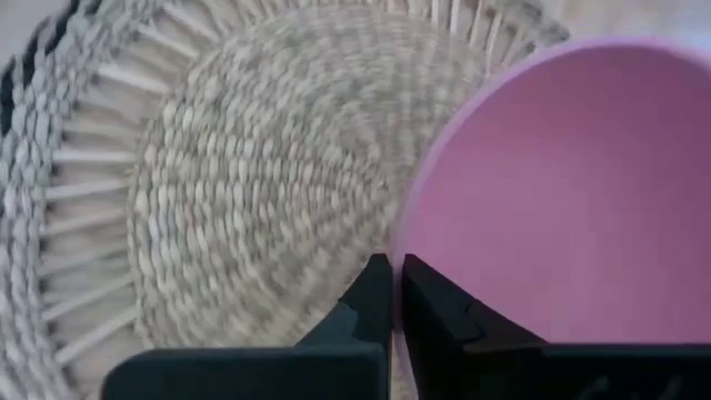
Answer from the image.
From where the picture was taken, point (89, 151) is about 16.4 cm away.
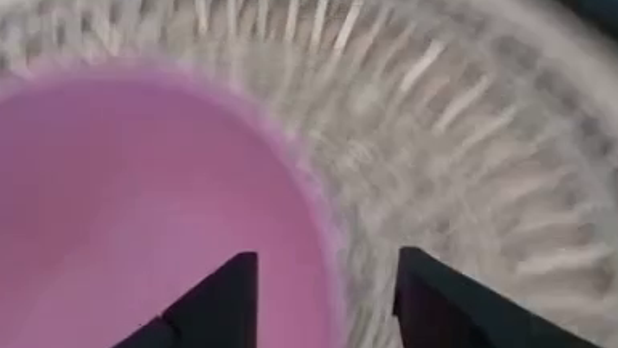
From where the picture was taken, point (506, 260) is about 20.3 cm away.
